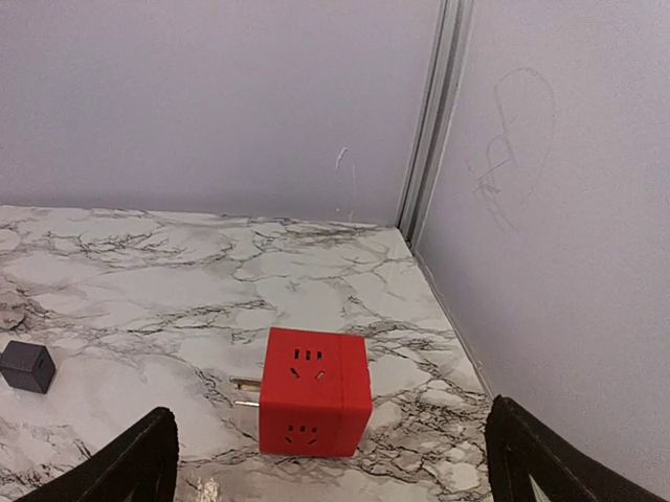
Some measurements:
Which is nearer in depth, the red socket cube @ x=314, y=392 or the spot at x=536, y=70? The red socket cube @ x=314, y=392
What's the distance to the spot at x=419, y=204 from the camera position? 49.5 cm
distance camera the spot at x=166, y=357 24.9 cm
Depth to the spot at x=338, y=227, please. 47.4 cm
